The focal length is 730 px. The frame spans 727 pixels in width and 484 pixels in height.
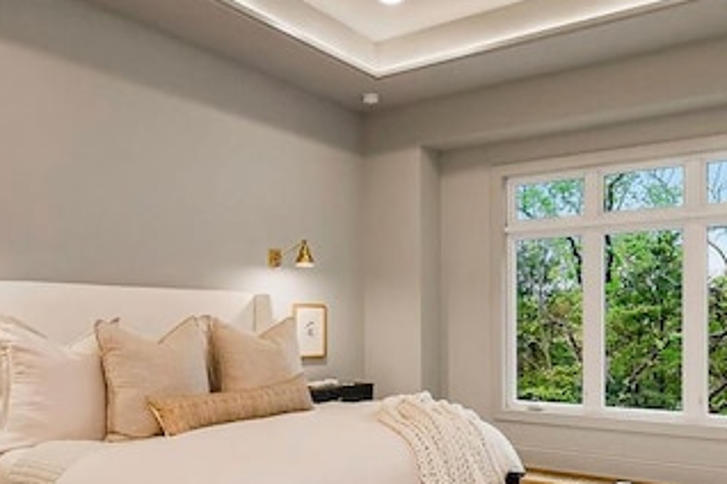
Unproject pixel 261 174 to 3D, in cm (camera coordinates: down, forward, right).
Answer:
(-48, 558, -74)

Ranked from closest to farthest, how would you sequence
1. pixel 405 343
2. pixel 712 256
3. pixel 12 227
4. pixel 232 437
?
pixel 232 437
pixel 12 227
pixel 712 256
pixel 405 343

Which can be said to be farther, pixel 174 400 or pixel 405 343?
pixel 405 343

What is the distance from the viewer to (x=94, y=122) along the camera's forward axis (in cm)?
453

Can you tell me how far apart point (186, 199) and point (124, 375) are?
179 centimetres

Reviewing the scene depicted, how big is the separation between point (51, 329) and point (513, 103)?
11.9 feet

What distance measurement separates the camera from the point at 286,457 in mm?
2673

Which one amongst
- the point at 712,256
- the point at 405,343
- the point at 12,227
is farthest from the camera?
the point at 405,343

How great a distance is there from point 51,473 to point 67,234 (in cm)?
181

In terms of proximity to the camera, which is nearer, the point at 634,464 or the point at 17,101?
the point at 17,101

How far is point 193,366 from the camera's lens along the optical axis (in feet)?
12.4

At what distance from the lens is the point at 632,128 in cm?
549

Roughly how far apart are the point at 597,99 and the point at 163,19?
9.73 feet

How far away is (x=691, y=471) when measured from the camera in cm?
494

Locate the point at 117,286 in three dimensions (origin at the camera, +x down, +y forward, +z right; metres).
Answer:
(0.28, 4.49, -1.46)

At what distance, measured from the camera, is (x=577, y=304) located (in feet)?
19.0

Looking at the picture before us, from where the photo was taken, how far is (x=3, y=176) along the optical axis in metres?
4.06

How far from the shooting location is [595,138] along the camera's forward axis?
5682mm

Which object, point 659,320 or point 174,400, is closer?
point 174,400

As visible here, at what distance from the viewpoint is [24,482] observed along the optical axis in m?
2.91

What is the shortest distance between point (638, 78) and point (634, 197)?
0.91 metres

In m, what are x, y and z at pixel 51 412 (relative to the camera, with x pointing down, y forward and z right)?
(0.78, 3.33, -1.40)

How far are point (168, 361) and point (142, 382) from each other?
0.62 ft
